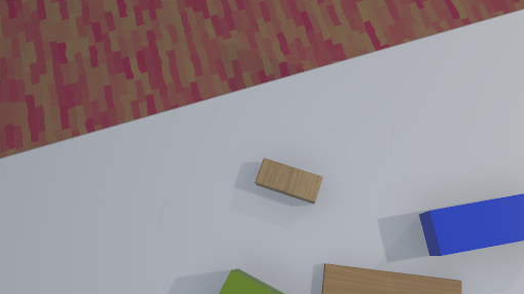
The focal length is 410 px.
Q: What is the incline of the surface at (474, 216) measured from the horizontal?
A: Approximately 0 deg.
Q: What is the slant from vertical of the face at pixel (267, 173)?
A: Approximately 90 deg.
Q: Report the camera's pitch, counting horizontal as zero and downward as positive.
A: Approximately 74 deg.
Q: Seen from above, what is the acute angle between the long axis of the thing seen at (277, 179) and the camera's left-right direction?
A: Approximately 20 deg.
